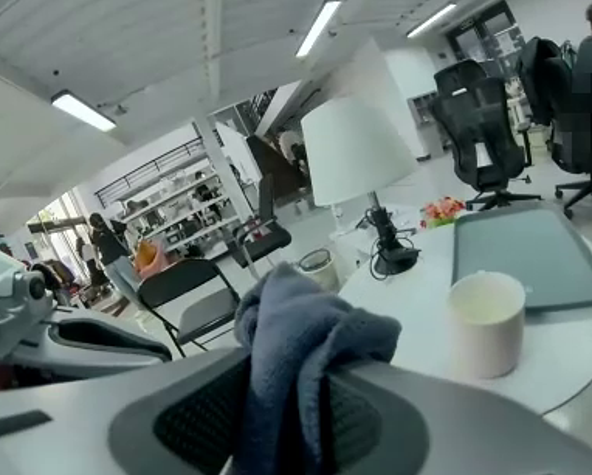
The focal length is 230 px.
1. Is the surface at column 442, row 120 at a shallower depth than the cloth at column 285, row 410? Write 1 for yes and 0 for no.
0
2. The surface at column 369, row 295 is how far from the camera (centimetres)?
44.1 centimetres.
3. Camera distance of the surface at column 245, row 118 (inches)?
194.0 inches.
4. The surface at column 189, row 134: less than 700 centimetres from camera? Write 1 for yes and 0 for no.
1
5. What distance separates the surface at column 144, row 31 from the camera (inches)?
61.6 inches.
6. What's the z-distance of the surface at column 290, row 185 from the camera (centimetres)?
502.8 centimetres.
